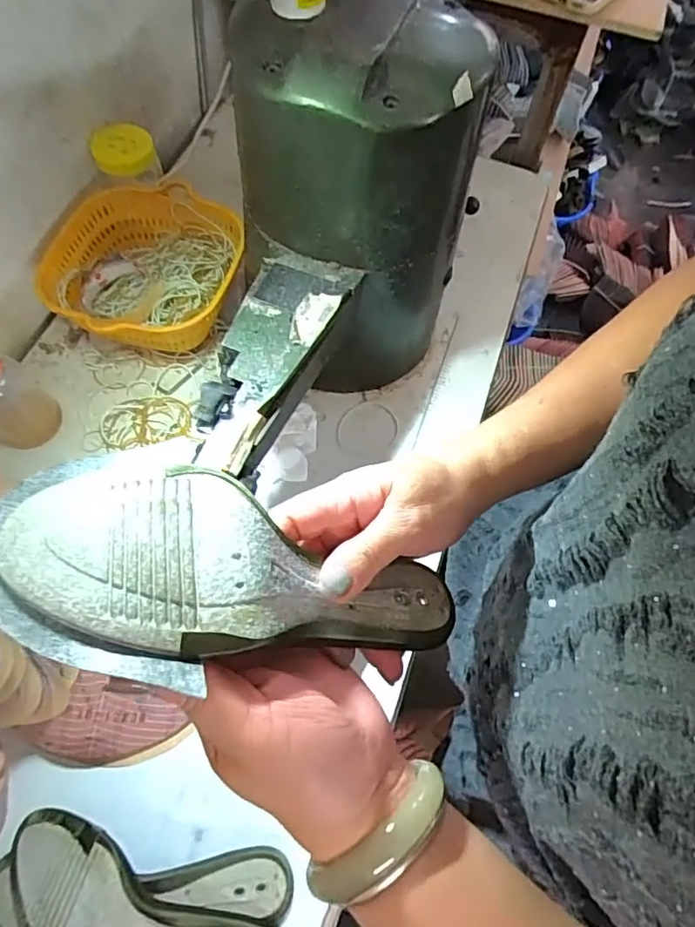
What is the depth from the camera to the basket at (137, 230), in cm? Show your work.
Opposite edges: (34, 266), (240, 264)
True size across the line of sight ≈ 24.2 cm
Size in the image = √((240 − 34)² + (266 − 264)²) = 206 px
Focal length ≈ 550 px
Distance from the camera = focal length × true size ÷ size in the image = 550 × 24.2 ÷ 206 = 64.6 cm
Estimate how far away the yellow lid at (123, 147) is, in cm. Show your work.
Opposite edges: (89, 149), (155, 149)
True size across the line of sight ≈ 7.9 cm
Size in the image = 155 − 89 = 66 px
Distance from the camera = focal length × true size ÷ size in the image = 550 × 7.9 ÷ 66 = 65.8 cm
